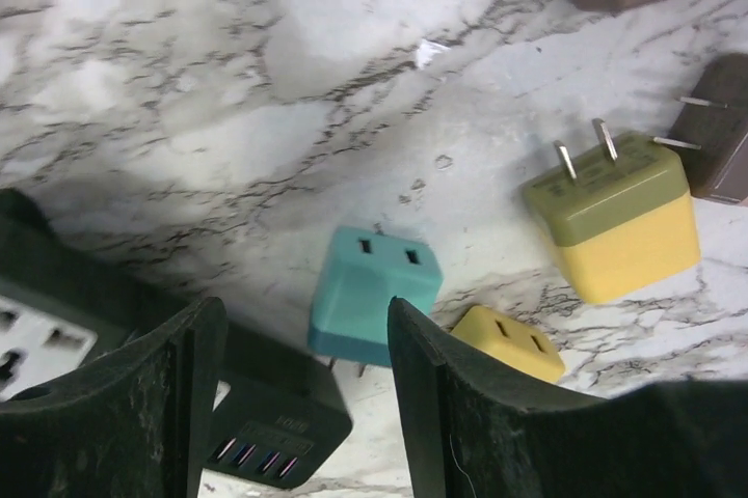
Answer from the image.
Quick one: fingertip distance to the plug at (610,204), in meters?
0.102 m

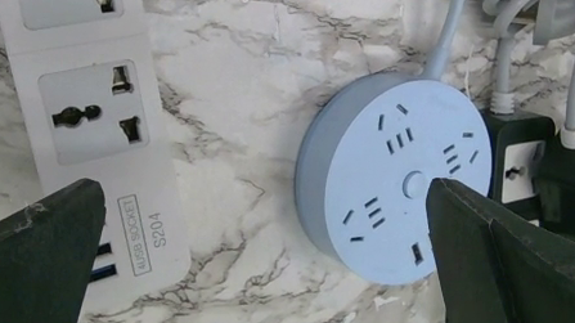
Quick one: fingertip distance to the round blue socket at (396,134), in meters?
0.137 m

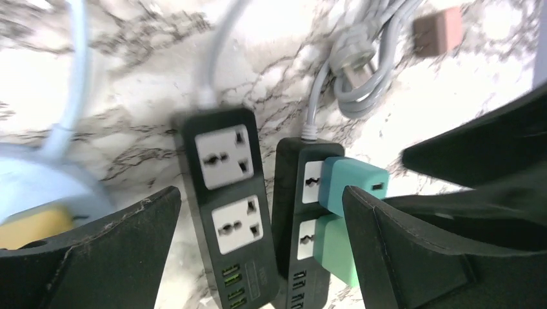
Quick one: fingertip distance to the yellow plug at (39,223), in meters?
0.098 m

